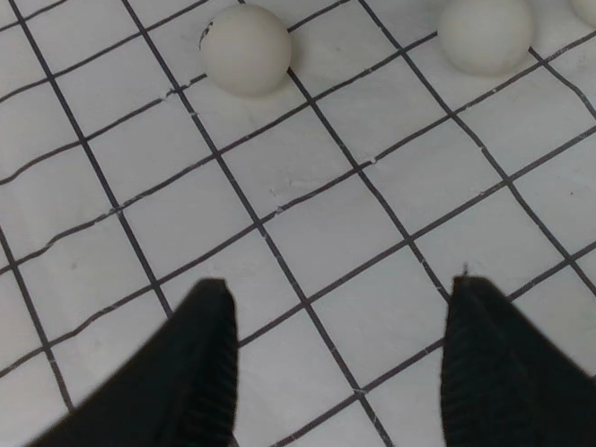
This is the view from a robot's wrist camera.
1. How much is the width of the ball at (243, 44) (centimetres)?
3.9cm
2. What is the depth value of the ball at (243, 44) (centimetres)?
33.6cm
